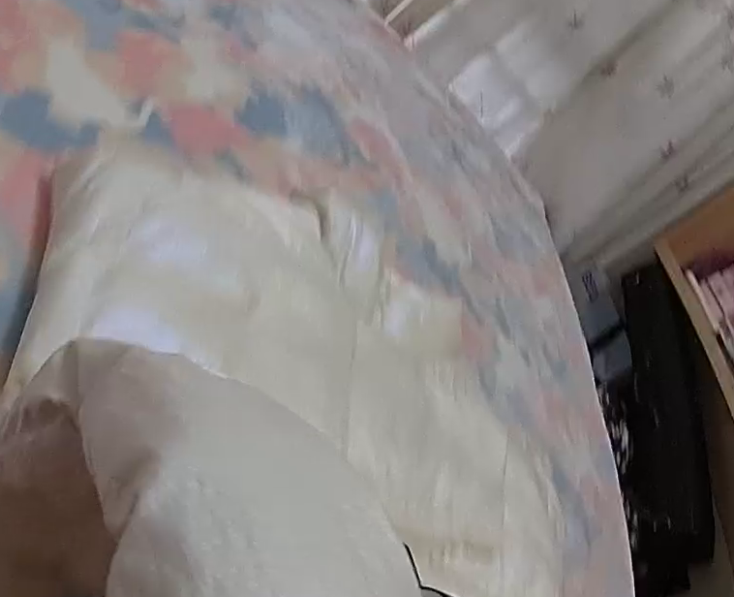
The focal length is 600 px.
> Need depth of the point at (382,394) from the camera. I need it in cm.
50.7 centimetres
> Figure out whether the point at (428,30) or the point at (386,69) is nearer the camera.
The point at (386,69)
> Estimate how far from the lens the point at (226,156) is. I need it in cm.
56.7 centimetres
